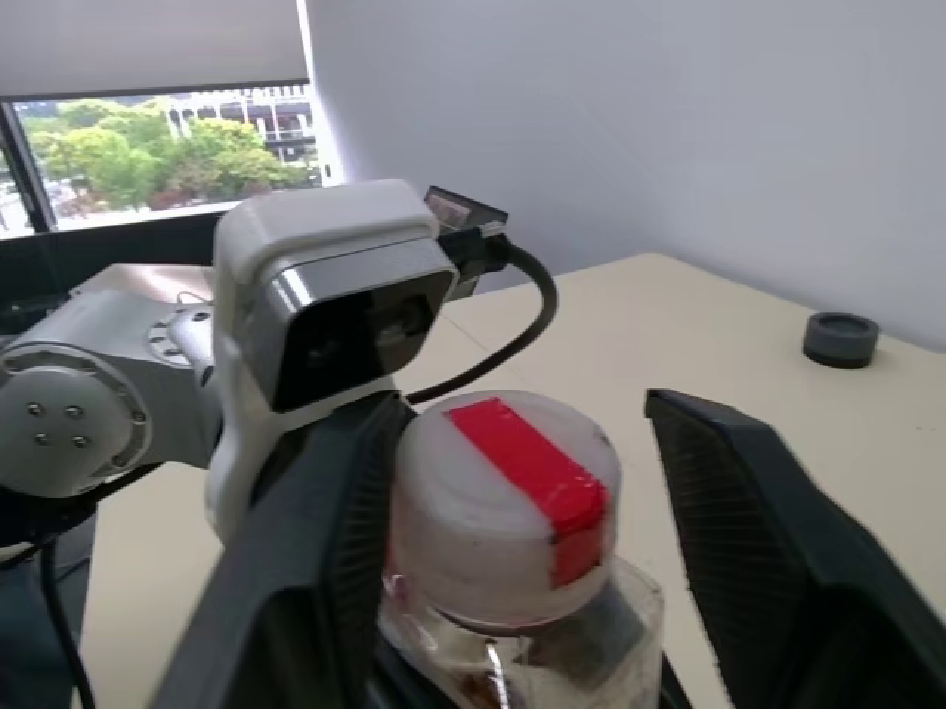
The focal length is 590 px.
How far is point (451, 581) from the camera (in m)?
0.086
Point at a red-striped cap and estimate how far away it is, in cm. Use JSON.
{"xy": [507, 488], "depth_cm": 8.6}
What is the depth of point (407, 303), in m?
0.121
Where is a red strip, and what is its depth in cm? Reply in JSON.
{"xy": [566, 494], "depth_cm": 8.6}
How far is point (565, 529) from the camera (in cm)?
8.1
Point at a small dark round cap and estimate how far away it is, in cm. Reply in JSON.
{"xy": [838, 338], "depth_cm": 54.7}
